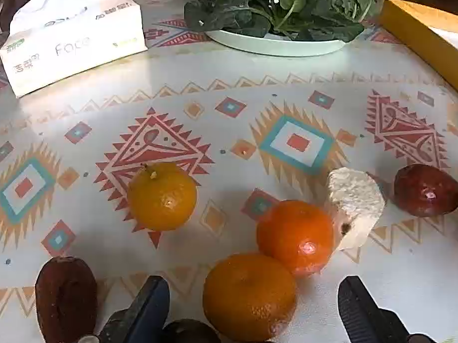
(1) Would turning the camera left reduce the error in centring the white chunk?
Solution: no
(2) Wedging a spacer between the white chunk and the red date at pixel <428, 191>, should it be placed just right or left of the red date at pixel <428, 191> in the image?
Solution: left
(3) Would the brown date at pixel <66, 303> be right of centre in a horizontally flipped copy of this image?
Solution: yes
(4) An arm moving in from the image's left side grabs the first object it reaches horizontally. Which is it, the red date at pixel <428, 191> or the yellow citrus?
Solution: the yellow citrus
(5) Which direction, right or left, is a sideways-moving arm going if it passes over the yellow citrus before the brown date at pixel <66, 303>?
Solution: left
